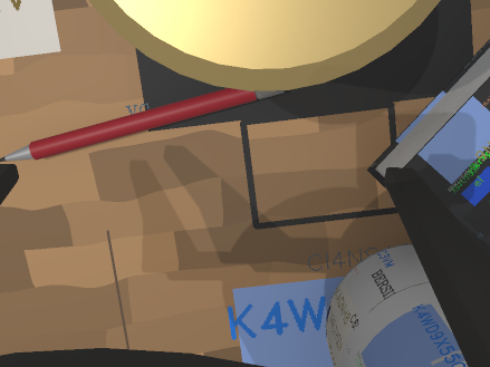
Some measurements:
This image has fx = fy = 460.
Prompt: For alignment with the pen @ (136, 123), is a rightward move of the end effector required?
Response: No.

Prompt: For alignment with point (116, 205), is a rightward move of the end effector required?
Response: No.

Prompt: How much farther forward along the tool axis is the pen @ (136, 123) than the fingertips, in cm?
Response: About 5.9 cm.

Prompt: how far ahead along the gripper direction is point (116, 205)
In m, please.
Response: About 0.055 m.

